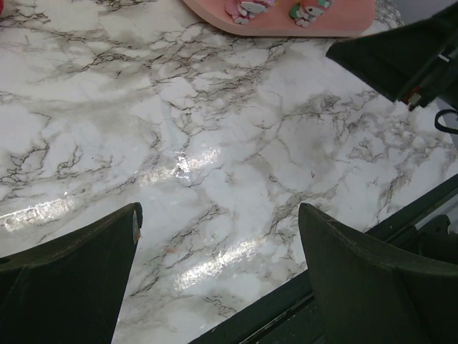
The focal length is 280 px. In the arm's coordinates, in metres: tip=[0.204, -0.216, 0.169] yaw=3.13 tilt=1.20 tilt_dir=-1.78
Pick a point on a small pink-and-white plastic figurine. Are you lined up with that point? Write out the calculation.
Small pink-and-white plastic figurine: at (242, 11)
Spot straight below the gripper: (155, 231)
Gap right in the picture ≈ 0.071 m
Gap up in the picture ≈ 0.257 m
Picture right, in the arm's axes = (cos(yaw), sin(yaw)) = (cos(3.13), sin(3.13)) = (-1.000, 0.012)
Picture up, in the arm's axes = (-sin(yaw), cos(yaw)) = (-0.012, -1.000)
Move = gap right * picture right + gap up * picture up = 0.071 * (-1.000, 0.012) + 0.257 * (-0.012, -1.000) = (-0.074, -0.256) m
New position = tip + move = (0.204, -0.216) + (-0.074, -0.256) = (0.130, -0.472) m
Length of the move = sqrt((-0.074)^2 + (-0.256)^2) = 0.266 m
Lined up (within 0.02 m)? 0.266 >= 0.02, so no
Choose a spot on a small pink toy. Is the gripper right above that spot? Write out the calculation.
Small pink toy: at (304, 12)
Spot straight below the gripper: (155, 231)
Gap right in the picture ≈ 0.167 m
Gap up in the picture ≈ 0.297 m
Picture right, in the arm's axes = (cos(yaw), sin(yaw)) = (cos(3.13), sin(3.13)) = (-1.000, 0.012)
Picture up, in the arm's axes = (-sin(yaw), cos(yaw)) = (-0.012, -1.000)
Move = gap right * picture right + gap up * picture up = 0.167 * (-1.000, 0.012) + 0.297 * (-0.012, -1.000) = (-0.171, -0.295) m
New position = tip + move = (0.204, -0.216) + (-0.171, -0.295) = (0.033, -0.511) m
Length of the move = sqrt((-0.171)^2 + (-0.295)^2) = 0.341 m
Lined up (within 0.02 m)? 0.341 >= 0.02, so no
